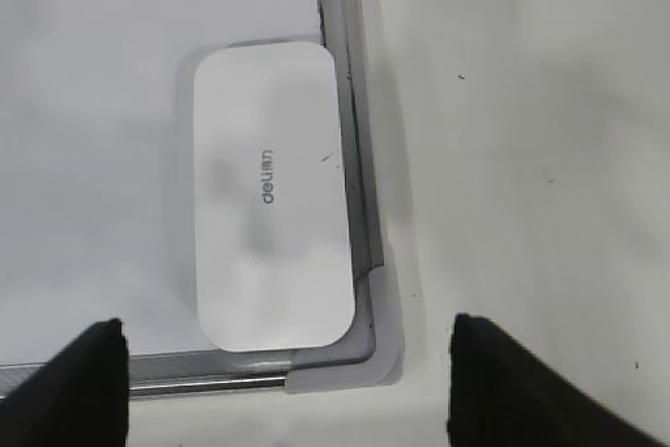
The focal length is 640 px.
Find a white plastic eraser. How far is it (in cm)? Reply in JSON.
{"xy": [272, 226], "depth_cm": 24.7}
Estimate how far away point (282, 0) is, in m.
0.312
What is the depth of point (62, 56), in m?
0.316
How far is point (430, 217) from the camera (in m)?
0.283
